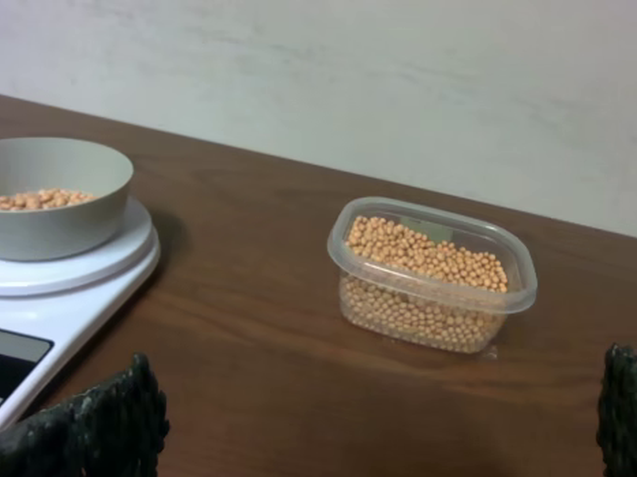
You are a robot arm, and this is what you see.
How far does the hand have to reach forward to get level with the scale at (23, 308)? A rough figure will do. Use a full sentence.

The scale at (23, 308) lies ahead of the gripper tips, along the gripper axis, by 17 centimetres.

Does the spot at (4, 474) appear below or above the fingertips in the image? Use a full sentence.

In the image, the spot at (4, 474) is below the fingertips.

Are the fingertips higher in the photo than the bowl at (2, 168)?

No.

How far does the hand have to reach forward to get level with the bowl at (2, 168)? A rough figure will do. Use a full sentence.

The bowl at (2, 168) lies ahead of the gripper tips, along the gripper axis, by 25 centimetres.

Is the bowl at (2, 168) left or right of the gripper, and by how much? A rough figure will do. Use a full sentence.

I need to move sideways to line up with the bowl at (2, 168), and the move is 28 centimetres left.

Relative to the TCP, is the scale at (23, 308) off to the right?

No.

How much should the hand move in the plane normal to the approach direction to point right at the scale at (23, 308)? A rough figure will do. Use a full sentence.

The alignment correction needed for the scale at (23, 308) in the gripper's own frame is 23 centimetres left and 8 centimetres down.

